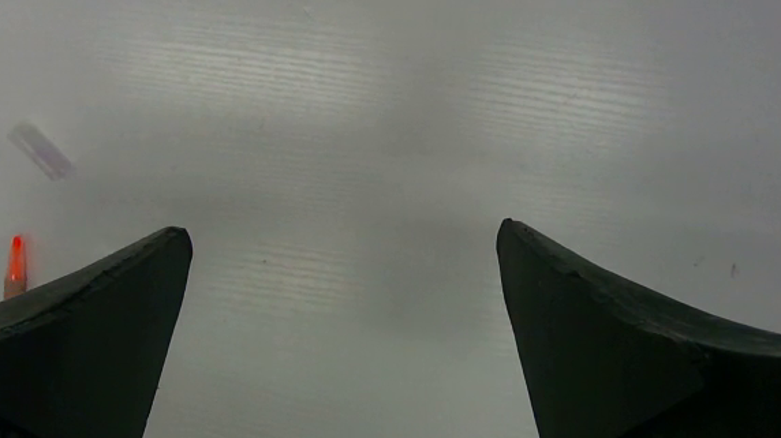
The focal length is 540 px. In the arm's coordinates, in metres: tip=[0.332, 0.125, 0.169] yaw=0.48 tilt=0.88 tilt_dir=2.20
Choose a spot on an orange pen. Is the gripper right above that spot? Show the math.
Orange pen: pixel (18, 270)
Going straight down, the gripper lands at: (402, 197)
Offset right in the image ≈ -0.241 m
Offset up in the image ≈ -0.045 m
Image right, in the arm's axes = (cos(yaw), sin(yaw)) = (cos(0.48), sin(0.48)) = (0.887, 0.462)
Image up, in the arm's axes = (-sin(yaw), cos(yaw)) = (-0.462, 0.887)
Move = offset right × image right + offset up × image up = -0.241 × (0.887, 0.462) + (-0.045) × (-0.462, 0.887) = (-0.193, -0.151) m
New position = tip + move = (0.332, 0.125) + (-0.193, -0.151) = (0.139, -0.026) m
Distance to move = √((-0.193)² + (-0.151)²) = 0.245 m
Lined up (within 0.02 m)? 0.245 ≥ 0.02, so no
